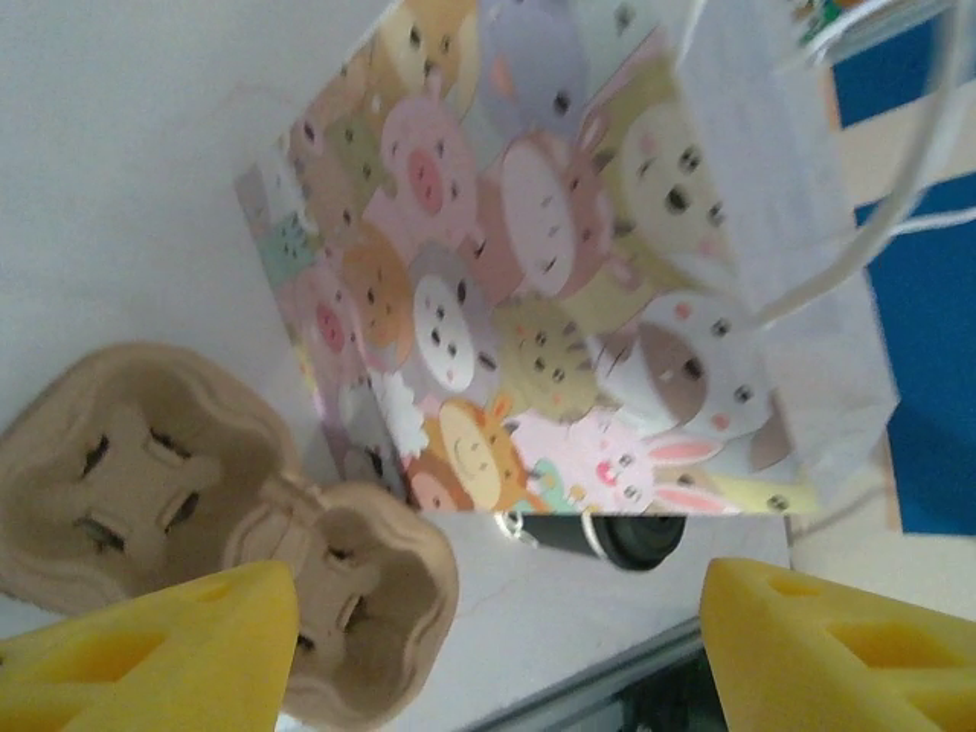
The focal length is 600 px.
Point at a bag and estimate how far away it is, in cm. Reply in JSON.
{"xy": [526, 229], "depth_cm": 20.7}
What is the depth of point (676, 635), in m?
0.58
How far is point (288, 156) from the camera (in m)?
0.30
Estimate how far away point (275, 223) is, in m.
0.33
